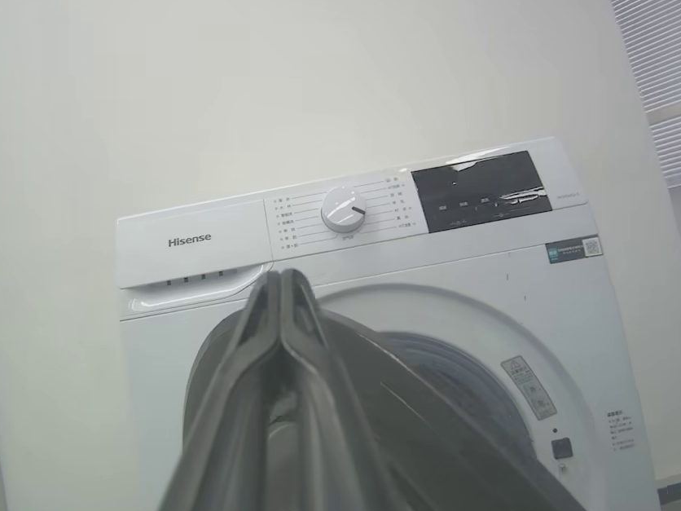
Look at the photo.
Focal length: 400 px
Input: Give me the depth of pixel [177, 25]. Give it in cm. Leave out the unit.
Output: 112.5
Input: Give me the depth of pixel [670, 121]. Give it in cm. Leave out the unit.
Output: 154.7
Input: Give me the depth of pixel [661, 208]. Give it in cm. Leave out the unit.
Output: 115.6
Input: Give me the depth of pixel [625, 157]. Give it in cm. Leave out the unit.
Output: 116.2
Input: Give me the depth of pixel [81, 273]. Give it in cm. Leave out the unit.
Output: 105.3
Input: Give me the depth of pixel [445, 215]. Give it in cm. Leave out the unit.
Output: 51.3
